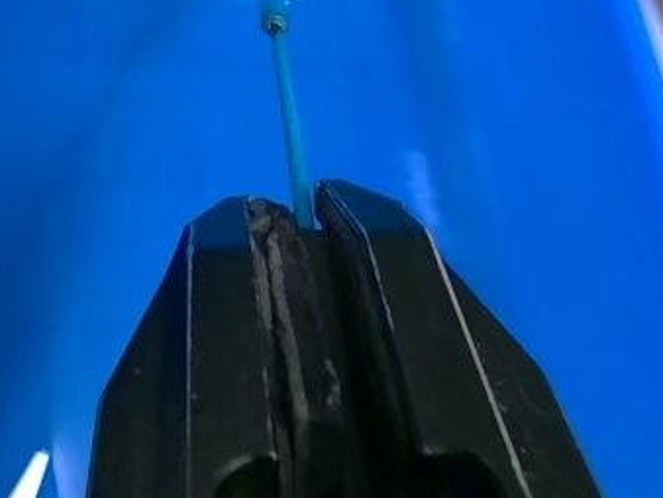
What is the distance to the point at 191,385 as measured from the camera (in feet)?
0.200

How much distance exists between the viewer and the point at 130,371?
6.4cm

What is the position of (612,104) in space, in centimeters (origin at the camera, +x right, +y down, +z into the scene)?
(7.1, -3.7, 20.1)

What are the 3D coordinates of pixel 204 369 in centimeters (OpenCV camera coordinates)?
(-1.0, 1.0, 6.2)

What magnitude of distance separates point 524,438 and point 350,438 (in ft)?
0.045

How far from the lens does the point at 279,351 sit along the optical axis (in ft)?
0.221

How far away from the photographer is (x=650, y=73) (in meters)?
0.194

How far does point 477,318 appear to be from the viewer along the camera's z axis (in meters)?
0.069

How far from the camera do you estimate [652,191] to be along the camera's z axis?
195mm

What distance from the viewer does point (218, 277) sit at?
7.0 centimetres

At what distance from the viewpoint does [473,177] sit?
0.763ft

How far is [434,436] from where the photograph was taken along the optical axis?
6.0 cm

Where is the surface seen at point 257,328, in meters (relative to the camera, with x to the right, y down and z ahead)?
(-0.006, 0.007, 0.065)

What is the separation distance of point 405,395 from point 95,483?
0.024m

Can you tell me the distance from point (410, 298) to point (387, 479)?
1.5 cm

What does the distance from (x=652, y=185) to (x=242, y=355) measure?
0.159m
